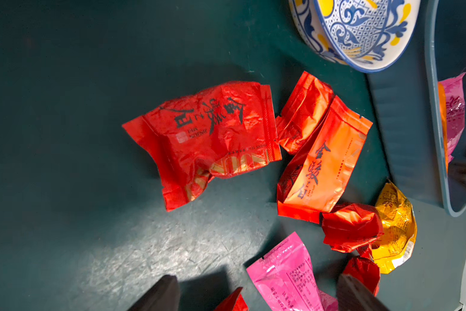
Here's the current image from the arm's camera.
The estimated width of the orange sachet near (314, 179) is 51 mm.
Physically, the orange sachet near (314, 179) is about 100 mm in length.
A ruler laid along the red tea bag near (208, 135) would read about 83 mm.
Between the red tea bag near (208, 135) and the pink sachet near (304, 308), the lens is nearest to the red tea bag.
